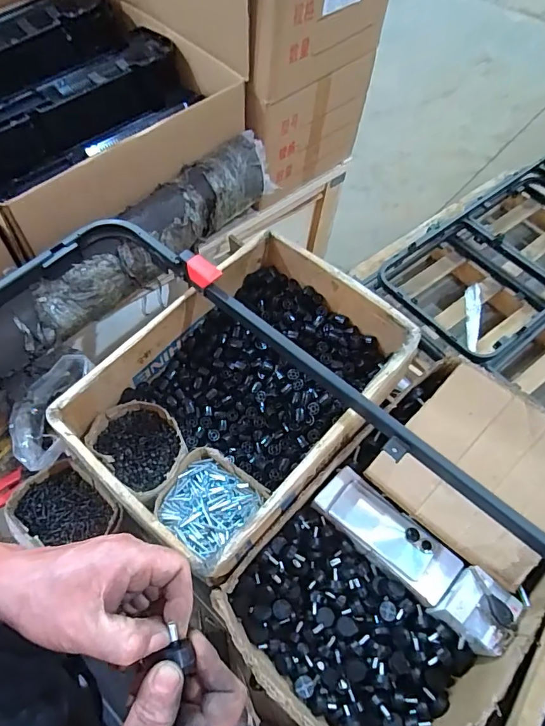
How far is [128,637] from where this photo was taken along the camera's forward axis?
0.271 m

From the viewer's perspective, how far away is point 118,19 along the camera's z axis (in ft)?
3.494

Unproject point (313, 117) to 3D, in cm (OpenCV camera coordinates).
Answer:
(8.1, -53.5, 107.5)

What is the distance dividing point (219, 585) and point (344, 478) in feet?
0.870

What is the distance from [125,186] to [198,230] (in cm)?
15.3

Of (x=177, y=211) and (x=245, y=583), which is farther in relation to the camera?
(x=177, y=211)

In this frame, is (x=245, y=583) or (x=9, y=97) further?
(x=9, y=97)

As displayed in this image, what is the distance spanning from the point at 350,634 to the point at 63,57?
1.247m

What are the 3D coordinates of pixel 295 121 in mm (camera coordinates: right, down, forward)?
(41, -513, 1042)

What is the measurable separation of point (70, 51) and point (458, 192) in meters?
1.838

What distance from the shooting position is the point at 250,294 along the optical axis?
88.6 centimetres

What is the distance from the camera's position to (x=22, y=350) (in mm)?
732

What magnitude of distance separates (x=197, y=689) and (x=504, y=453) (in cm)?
58.2

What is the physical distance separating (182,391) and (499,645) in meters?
0.612

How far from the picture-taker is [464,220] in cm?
189.7

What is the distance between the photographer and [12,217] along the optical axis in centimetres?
73.8

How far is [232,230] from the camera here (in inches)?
44.52

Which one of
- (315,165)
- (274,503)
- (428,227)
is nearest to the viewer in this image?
(274,503)

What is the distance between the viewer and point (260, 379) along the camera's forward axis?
833mm

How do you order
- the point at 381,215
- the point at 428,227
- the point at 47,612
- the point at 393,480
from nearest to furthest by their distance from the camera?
the point at 47,612 < the point at 393,480 < the point at 428,227 < the point at 381,215

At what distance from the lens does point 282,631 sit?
64.1 cm

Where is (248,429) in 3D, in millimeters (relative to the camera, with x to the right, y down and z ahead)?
(-47, 126, 787)

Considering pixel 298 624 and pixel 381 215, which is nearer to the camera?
pixel 298 624
